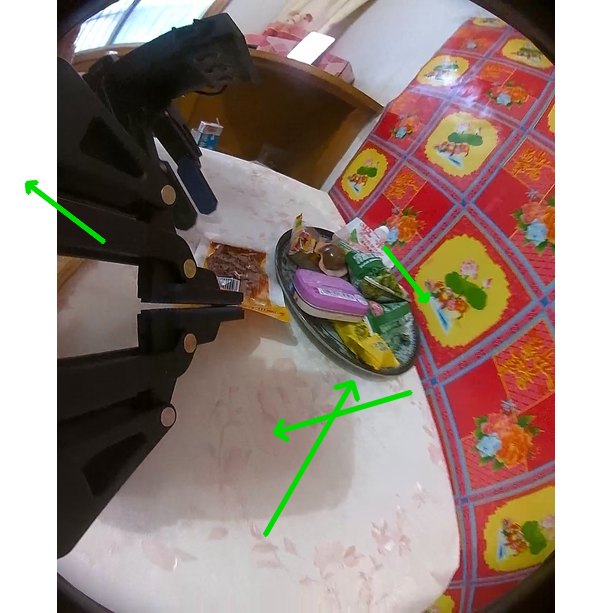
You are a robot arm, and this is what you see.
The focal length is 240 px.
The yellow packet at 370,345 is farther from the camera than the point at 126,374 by 10.7 centimetres.
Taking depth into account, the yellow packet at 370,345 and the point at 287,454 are 9.0 centimetres apart.
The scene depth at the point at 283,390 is 13.9 centimetres.
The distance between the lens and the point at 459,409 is 18.1 centimetres.
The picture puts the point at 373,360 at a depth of 15.1 centimetres.
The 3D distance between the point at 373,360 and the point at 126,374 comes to 14.2 centimetres.
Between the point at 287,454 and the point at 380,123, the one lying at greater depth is the point at 380,123.
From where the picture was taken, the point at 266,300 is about 16.0 centimetres away.
